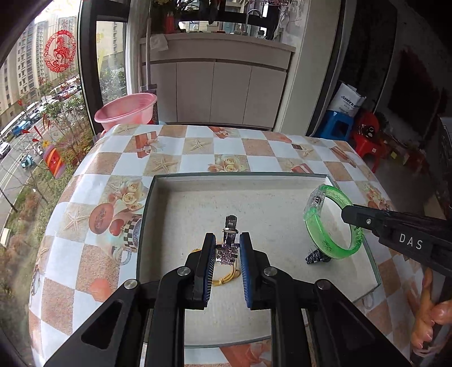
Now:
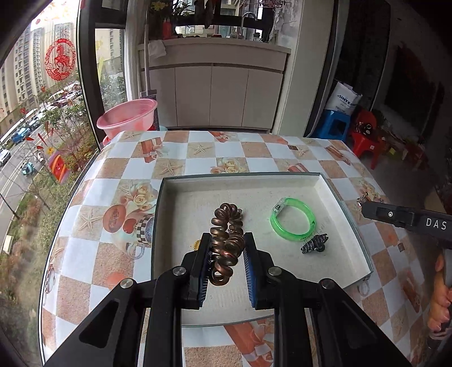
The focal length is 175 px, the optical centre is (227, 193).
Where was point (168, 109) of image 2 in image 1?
[168, 104]
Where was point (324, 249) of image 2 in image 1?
[330, 260]
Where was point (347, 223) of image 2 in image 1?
hidden
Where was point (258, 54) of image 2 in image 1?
[262, 51]
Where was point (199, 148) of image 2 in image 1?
[197, 143]
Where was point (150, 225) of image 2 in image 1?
[138, 228]
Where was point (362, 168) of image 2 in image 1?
[368, 171]
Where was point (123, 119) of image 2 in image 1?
[120, 113]
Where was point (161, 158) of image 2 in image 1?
[155, 154]
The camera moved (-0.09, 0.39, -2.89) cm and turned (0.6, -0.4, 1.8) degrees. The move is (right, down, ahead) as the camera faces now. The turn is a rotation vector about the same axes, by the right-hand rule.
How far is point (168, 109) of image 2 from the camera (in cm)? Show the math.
Same point in image 1: (168, 104)
Lens distortion: too large to triangulate
Depth by eye ≈ 130.6 cm
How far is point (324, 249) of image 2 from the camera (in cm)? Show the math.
Same point in image 1: (330, 260)
Lens distortion: too large to triangulate
Depth by eye ≈ 22.6 cm
